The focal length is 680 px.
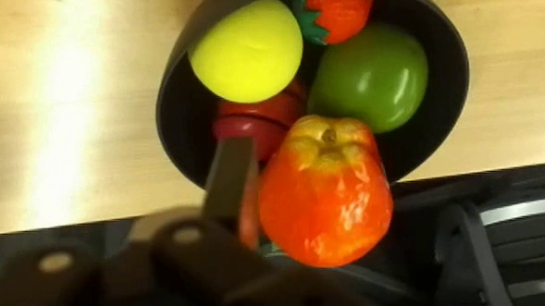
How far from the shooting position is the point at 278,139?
39.4cm

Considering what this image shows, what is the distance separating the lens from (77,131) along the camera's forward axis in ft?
1.48

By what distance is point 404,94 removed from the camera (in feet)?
1.22

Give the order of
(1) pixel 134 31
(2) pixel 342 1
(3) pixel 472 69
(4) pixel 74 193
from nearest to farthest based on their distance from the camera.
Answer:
(2) pixel 342 1 < (1) pixel 134 31 < (3) pixel 472 69 < (4) pixel 74 193

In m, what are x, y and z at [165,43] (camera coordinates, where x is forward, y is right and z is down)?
(0.406, -0.062, -0.064)

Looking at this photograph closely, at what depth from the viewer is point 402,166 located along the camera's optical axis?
0.42 m

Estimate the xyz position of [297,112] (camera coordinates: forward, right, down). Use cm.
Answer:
(40.2, 1.5, -2.4)

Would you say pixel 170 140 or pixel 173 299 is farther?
pixel 170 140

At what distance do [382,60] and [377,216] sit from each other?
0.09 metres

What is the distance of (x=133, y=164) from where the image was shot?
47.8cm

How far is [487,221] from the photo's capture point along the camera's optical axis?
1.39 metres

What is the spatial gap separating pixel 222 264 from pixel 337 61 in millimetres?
284

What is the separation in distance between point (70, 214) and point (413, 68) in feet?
0.91

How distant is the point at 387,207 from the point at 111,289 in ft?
0.90

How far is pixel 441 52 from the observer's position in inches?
14.77

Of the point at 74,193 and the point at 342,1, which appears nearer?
the point at 342,1

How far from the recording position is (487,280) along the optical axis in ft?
4.26
